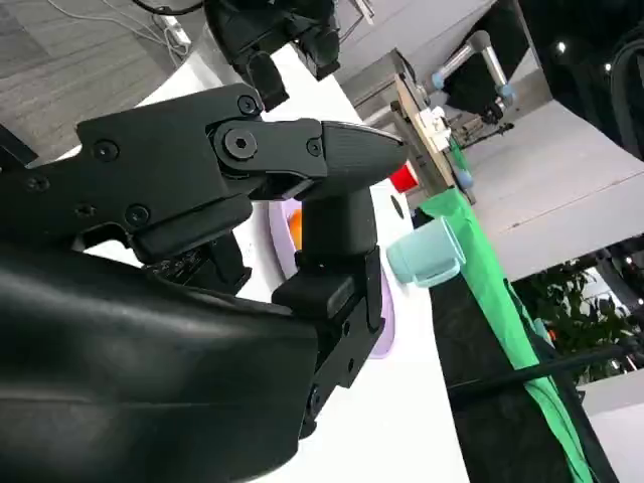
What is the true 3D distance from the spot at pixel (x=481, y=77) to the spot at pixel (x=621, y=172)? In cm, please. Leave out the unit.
96
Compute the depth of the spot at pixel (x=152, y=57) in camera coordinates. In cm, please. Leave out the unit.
145
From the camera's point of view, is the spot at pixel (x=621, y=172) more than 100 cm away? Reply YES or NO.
YES
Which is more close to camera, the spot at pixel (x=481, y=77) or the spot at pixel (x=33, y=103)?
spot at pixel (x=33, y=103)
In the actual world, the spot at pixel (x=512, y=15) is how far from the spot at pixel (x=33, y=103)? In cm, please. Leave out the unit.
282
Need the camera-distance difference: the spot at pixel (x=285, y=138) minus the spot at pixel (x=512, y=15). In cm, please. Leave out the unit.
-251
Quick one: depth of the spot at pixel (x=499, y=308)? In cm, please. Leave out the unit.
90
